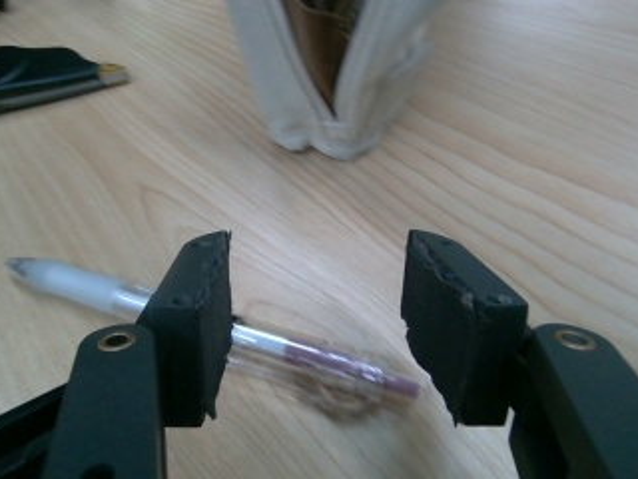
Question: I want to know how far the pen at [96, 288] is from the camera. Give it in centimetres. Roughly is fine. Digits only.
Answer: 14

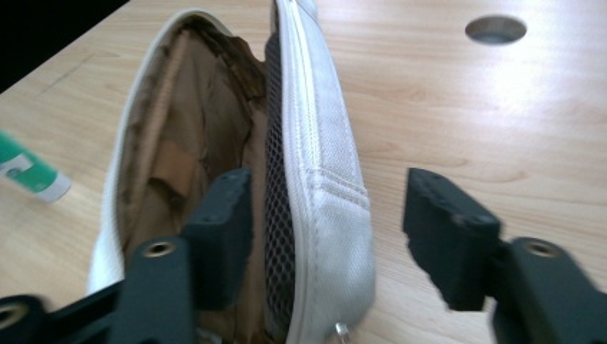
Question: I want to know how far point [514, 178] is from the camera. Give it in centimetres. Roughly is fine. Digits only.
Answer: 19

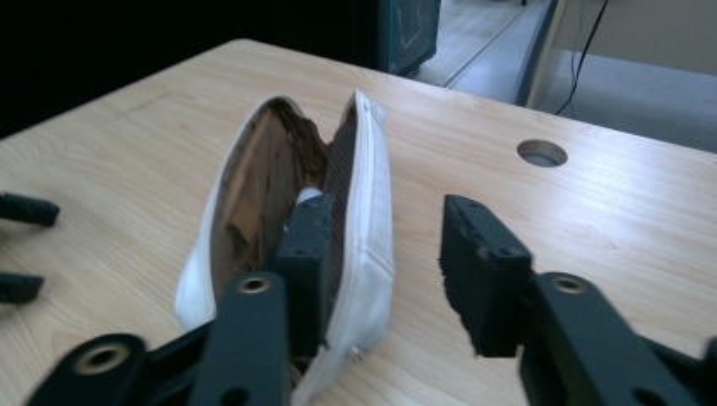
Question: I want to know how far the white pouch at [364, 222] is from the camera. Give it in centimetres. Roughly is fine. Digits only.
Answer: 18

